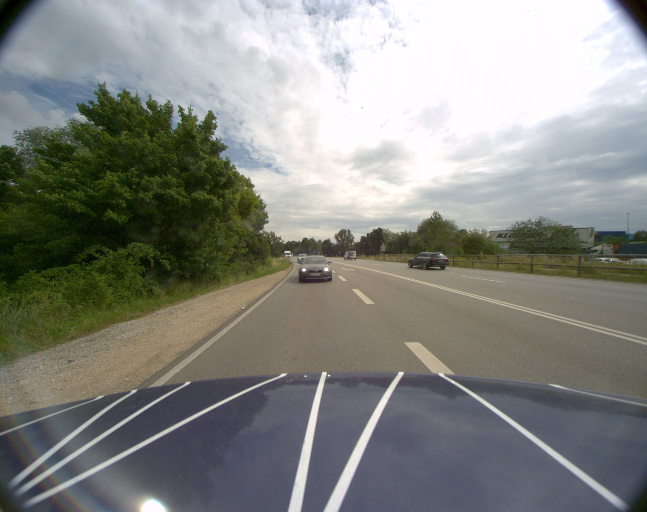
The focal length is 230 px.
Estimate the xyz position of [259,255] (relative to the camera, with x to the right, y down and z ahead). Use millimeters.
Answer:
(-7017, -314, 24613)

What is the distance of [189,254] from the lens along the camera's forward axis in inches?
462

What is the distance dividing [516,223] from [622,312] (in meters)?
25.9

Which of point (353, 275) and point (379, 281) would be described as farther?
point (353, 275)

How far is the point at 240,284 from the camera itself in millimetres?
14821

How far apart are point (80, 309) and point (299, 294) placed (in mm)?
6762

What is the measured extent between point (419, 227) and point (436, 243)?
68.5ft

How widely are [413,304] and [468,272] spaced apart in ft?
39.3

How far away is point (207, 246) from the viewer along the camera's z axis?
12773 millimetres

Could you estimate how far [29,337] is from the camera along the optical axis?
16.2 ft

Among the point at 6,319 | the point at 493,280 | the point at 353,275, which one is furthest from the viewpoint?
the point at 353,275

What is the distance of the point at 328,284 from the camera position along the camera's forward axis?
12.2m

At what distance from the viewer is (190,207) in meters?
11.2

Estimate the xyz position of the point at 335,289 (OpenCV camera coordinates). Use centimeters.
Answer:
(49, 145, 1050)

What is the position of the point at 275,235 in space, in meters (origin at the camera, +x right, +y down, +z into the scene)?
(-12.09, -5.53, 55.27)

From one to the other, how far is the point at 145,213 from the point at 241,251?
37.4 ft

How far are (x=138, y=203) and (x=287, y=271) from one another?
15.4 m

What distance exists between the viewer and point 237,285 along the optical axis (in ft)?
46.8

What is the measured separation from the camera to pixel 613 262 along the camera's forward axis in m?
14.9

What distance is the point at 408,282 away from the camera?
12.2 meters

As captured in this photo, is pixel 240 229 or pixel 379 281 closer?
pixel 379 281

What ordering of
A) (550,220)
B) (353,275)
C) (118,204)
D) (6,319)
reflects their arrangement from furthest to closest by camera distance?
(550,220) → (353,275) → (118,204) → (6,319)

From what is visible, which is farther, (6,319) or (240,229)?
(240,229)
